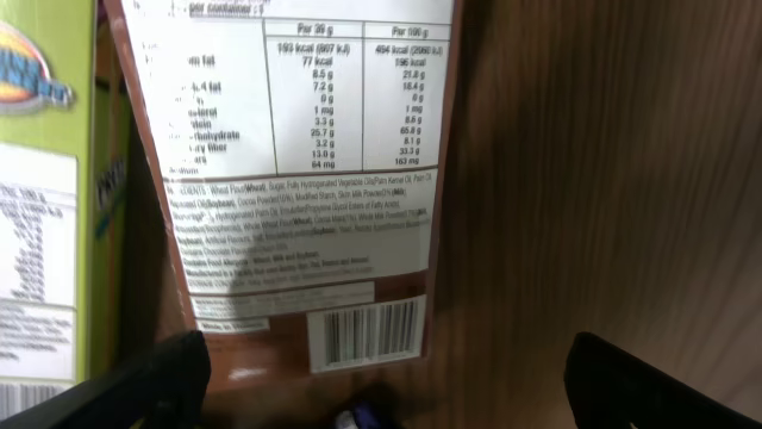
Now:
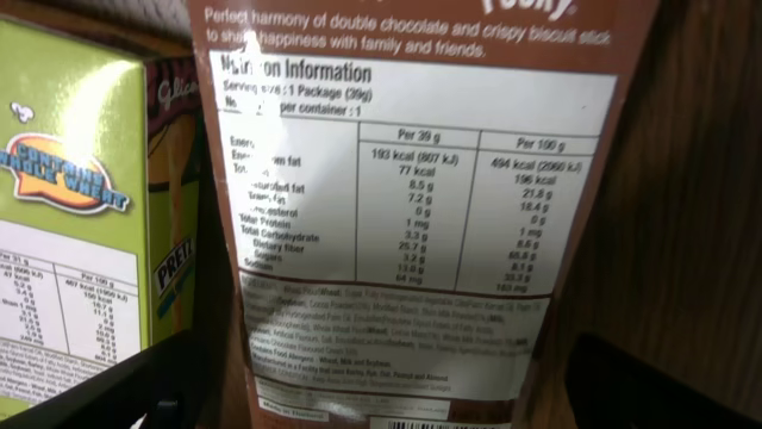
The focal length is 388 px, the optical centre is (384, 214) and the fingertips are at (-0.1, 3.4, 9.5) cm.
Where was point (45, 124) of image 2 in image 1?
out of view
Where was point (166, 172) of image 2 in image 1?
[108, 70]
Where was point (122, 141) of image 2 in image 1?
[64, 20]
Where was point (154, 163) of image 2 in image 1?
[101, 54]
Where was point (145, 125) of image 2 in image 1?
[94, 6]
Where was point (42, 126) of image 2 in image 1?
out of view
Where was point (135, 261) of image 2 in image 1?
[75, 166]
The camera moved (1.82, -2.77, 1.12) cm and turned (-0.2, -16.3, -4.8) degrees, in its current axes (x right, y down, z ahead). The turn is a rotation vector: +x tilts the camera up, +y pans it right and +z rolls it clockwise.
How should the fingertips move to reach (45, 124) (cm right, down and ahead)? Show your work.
In image 1: out of view, so can't triangulate
Depth ≈ 7.8 cm
Right of the camera = (x − centre x) × depth / focal length = (45 − 384) × 7.8 / 388 = -6.8 cm
Down from the camera = (y − centre y) × depth / focal length = (124 − 214) × 7.8 / 388 = -1.8 cm
From the fingertips = (right, down, depth) − fingertips = (-6.8, -1.8, 7.8) − (-0.1, 3.4, 9.5) = (-6.7, -5.2, -1.7) cm
Is that point where the fingertips would close? no
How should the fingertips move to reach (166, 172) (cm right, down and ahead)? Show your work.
In image 1: (108, 70)
Lens distortion: small
With the camera's turn undone = (108, 70) rotated by (0.2, 16.3, 4.8) degrees = (260, 73)
Parallax in y = 73 − 172 = -99 px
Pixels from centre = 73 − 214 = -141 px
Depth = (focal length × move down − pixels from centre × move ahead) / parallax = (388 × (-2.77) − (-141) × 1.12) / (-99) = (-1074.76 − (-157.92)) / (-99) = -916.84 / (-99) = 9.3 cm
Right of the camera = (x − centre x) × depth / focal length = (166 − 384) × 9.3 / 388 = -5.2 cm
Down from the camera = (y − centre y) × depth / focal length = (172 − 214) × 9.3 / 388 = -1.0 cm
From the fingertips = (right, down, depth) − fingertips = (-5.2, -1.0, 9.3) − (-0.1, 3.4, 9.5) = (-5.1, -4.4, -0.2) cm
Is that point where the fingertips would close? no
